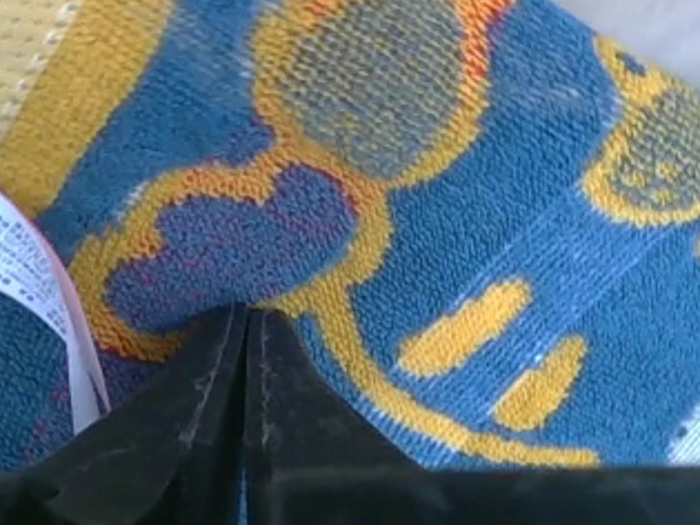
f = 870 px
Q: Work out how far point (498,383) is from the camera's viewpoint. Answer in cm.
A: 15.2 centimetres
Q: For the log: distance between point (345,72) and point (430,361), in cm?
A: 5.0 centimetres
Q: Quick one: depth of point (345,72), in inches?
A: 5.2 inches
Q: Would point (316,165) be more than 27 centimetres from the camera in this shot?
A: No
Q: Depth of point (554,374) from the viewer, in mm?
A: 154 millimetres
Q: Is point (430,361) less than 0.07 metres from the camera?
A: No
